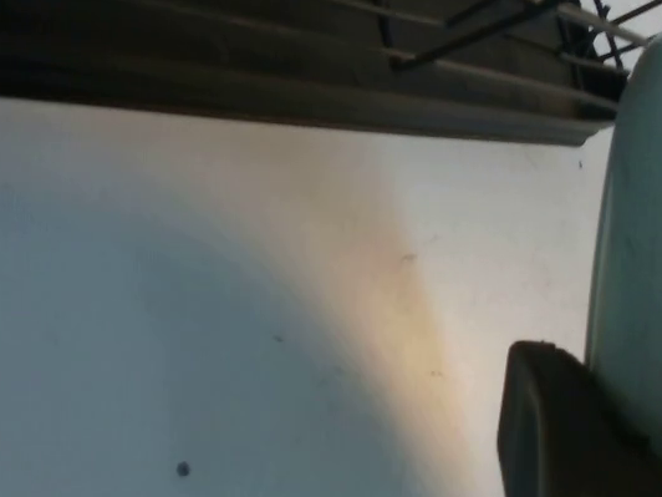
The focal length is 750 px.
From where the picture was taken, point x=615, y=395 is about 4 inches away.
From where the picture was taken, point x=536, y=368 is about 4 inches away.
From where the picture was taken, point x=604, y=431 is about 3 inches away.
From where the picture was taken, point x=534, y=360 is about 4 inches away.
From where the picture was taken, point x=574, y=492 is about 3 inches away.
From where the picture was taken, point x=550, y=430 is about 3 inches away.
In this image, the depth of point x=485, y=473 is roughly 10 inches.
